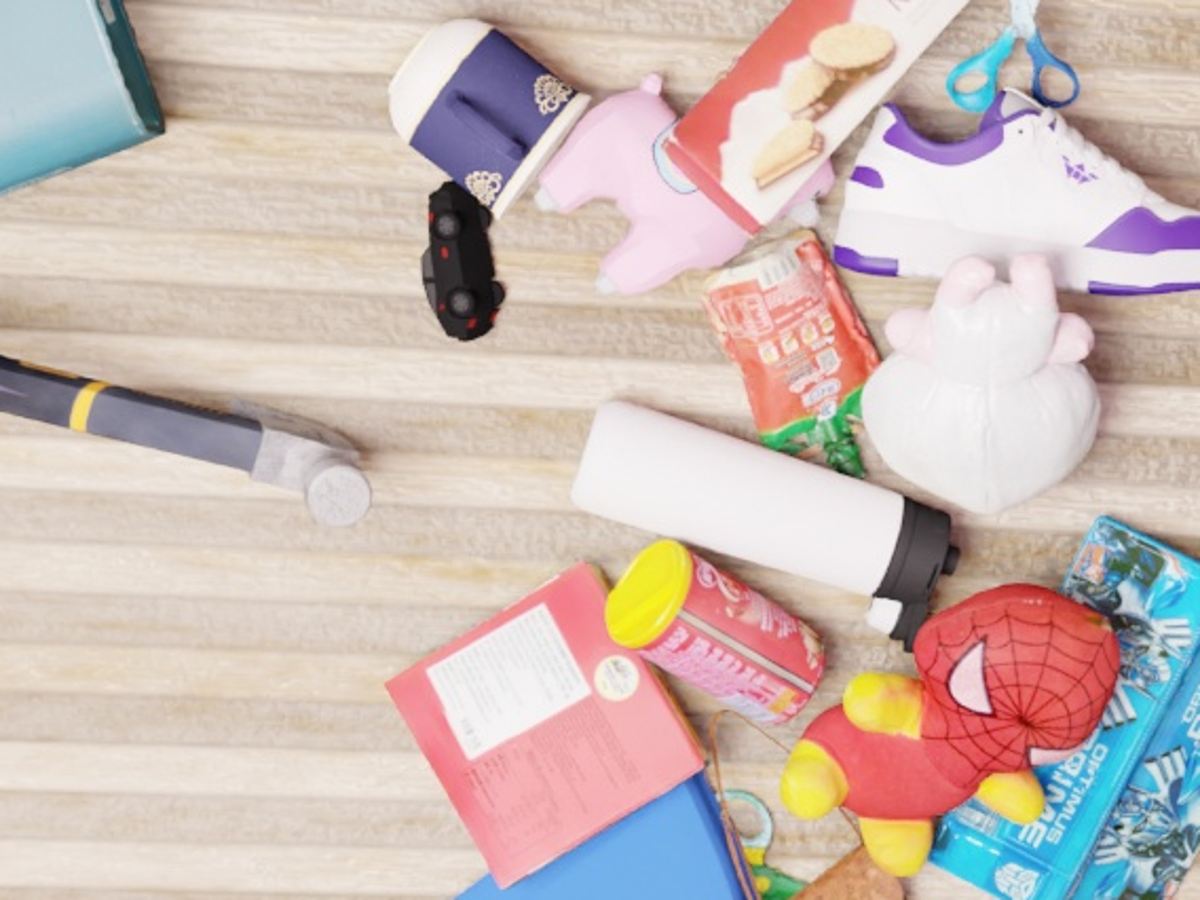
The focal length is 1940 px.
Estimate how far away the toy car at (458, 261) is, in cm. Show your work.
Edge pixels: (444, 182), (474, 339)
True size across the view ≈ 9.2 cm
Apparent size = √((474 - 444)² + (339 - 182)²) = 160 px
Depth = focal length × true size / apparent size = 1940 × 9.2 / 160 = 111.5 cm
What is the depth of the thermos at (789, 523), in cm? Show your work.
Edge pixels: (587, 436), (936, 582)
True size across the view ≈ 22.5 cm
Apparent size = √((936 - 587)² + (582 - 436)²) = 378 px
Depth = focal length × true size / apparent size = 1940 × 22.5 / 378 = 115.5 cm
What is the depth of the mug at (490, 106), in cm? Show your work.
Edge pixels: (407, 54), (549, 160)
True size across the view ≈ 9.7 cm
Apparent size = √((549 - 407)² + (160 - 54)²) = 177 px
Depth = focal length × true size / apparent size = 1940 × 9.7 / 177 = 106.3 cm
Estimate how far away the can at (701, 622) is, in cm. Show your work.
Edge pixels: (621, 576), (813, 694)
True size across the view ≈ 13.2 cm
Apparent size = √((813 - 621)² + (694 - 576)²) = 225 px
Depth = focal length × true size / apparent size = 1940 × 13.2 / 225 = 113.8 cm
